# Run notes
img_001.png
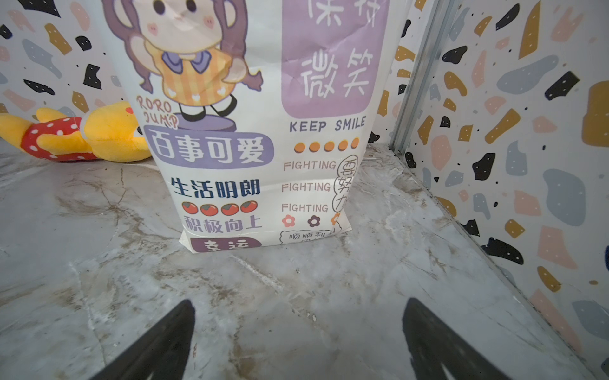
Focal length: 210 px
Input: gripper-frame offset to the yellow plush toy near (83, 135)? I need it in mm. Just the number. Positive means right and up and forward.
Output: (-303, 16, 241)
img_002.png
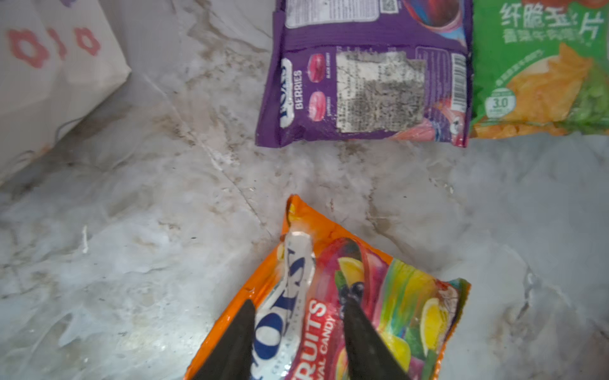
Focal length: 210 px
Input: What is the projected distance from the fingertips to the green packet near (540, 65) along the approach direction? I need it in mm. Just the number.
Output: 107
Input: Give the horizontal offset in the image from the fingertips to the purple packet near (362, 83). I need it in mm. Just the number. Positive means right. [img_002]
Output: 43
